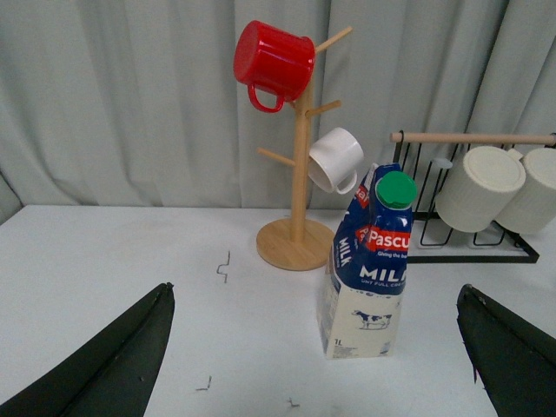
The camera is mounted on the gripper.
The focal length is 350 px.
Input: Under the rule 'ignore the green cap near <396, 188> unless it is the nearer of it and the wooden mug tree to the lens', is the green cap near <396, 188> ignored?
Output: no
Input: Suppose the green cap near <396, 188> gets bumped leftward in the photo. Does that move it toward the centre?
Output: yes
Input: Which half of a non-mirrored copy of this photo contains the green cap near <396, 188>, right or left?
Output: right
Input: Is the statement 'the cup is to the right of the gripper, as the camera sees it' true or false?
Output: true
